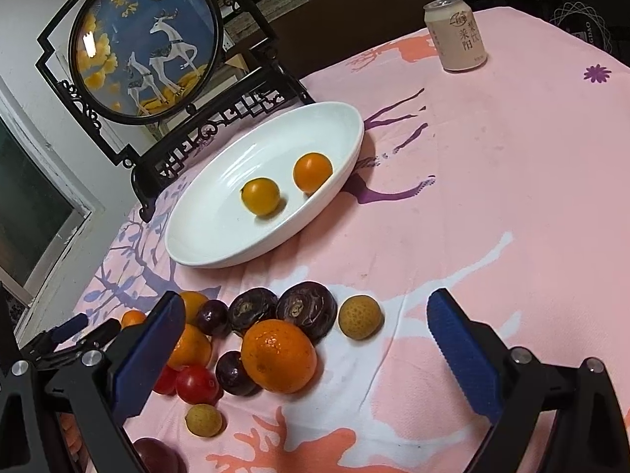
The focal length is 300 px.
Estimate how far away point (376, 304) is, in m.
0.165
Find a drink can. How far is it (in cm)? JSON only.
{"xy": [456, 34], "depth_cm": 28.6}
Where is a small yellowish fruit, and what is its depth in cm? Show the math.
Pixel: (361, 316)
Edge pixels: (343, 334), (376, 301)
Span in pixels = √((376 − 343)² + (334 − 301)²) = 47 px
Actual span ≈ 2.6 cm
Depth = focal length × actual span ÷ span in pixels = 300 × 2.6 ÷ 47 = 16.6 cm
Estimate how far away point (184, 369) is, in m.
0.185
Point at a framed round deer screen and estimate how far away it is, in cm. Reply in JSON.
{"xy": [150, 44], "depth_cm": 43.1}
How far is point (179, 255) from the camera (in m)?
0.286
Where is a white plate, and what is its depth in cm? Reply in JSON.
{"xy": [224, 232], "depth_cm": 32.6}
